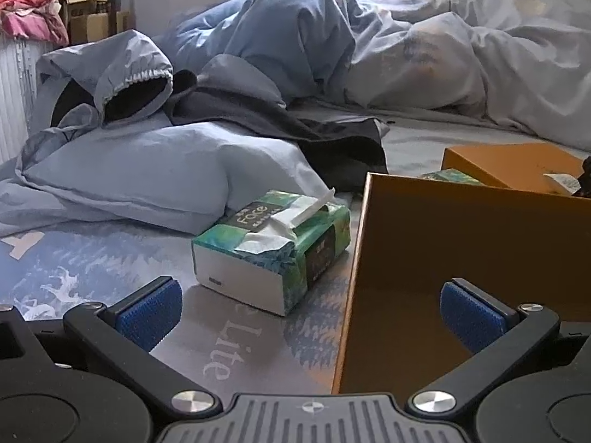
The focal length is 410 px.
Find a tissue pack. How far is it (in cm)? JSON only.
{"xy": [263, 257], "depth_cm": 28.6}
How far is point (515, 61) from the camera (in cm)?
76.5
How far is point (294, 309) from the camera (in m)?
0.305
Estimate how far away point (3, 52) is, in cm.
74.3
